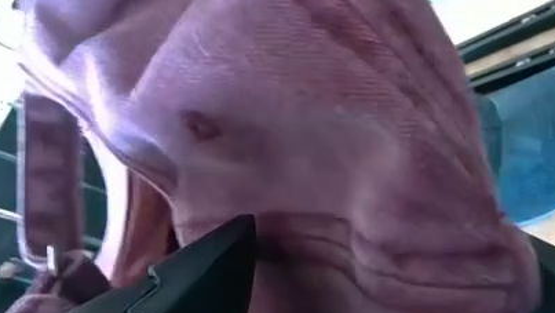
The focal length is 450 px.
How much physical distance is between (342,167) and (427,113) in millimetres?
21

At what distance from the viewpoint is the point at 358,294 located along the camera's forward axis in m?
0.091

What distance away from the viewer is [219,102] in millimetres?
100

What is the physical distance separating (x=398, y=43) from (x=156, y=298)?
0.060 metres

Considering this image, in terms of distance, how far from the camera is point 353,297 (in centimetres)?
9.3

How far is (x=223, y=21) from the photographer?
9.5 centimetres

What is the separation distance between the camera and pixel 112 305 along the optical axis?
0.067 metres

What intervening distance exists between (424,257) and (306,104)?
37mm

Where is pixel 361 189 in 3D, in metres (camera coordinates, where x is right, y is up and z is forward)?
(0.017, -0.007, 0.088)

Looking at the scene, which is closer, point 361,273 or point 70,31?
point 361,273

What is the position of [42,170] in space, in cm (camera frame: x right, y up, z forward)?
(-7.2, -0.4, 14.7)

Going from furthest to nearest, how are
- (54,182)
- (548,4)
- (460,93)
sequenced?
(548,4), (54,182), (460,93)

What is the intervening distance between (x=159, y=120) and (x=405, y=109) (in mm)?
59

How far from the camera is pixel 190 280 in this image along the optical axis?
0.243 feet

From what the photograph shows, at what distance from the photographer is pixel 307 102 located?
0.088m

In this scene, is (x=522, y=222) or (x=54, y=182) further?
(x=522, y=222)

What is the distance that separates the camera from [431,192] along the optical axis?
0.079 metres

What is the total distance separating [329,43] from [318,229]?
0.131ft

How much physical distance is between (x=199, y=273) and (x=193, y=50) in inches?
1.94

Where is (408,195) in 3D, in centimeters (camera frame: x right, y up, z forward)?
(2.4, -0.7, 8.1)

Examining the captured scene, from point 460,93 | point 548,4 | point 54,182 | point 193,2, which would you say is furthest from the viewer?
point 548,4

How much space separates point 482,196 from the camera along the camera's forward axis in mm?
77

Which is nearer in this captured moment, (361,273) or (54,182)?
(361,273)
